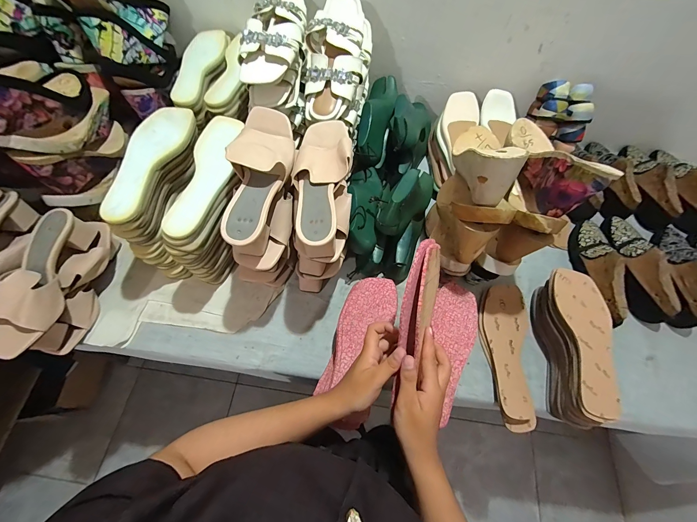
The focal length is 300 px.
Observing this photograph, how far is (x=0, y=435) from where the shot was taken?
35.28 inches

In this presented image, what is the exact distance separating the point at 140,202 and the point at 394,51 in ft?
1.966

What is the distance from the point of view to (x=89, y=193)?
1.874 ft

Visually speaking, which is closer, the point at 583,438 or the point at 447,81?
the point at 447,81

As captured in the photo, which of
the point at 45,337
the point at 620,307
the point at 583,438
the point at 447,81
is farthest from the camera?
the point at 583,438

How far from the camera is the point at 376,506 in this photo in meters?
0.244

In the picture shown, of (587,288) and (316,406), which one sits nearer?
(316,406)

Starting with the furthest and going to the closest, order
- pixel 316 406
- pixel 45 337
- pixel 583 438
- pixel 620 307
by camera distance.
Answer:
1. pixel 583 438
2. pixel 620 307
3. pixel 45 337
4. pixel 316 406

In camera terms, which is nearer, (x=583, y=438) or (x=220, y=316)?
(x=220, y=316)

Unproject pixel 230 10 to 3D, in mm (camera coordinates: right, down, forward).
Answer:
(-253, -534, 634)

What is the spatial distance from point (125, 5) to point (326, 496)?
83.5 centimetres

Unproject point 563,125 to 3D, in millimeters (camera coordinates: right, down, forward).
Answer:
(476, -300, 659)

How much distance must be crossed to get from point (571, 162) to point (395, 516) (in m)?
0.431

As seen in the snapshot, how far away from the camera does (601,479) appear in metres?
1.123

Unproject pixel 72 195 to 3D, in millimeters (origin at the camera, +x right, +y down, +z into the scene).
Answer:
(-507, -121, 544)

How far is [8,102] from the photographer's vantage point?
41.0cm

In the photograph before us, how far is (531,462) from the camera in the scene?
1.134 meters

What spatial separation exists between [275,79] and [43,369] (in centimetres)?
116.8

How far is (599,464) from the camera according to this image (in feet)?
3.704

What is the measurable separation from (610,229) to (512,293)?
301 millimetres

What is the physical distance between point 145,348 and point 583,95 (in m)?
1.030

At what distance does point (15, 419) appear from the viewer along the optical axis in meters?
0.921

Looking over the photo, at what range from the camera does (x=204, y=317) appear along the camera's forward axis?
1.922 ft
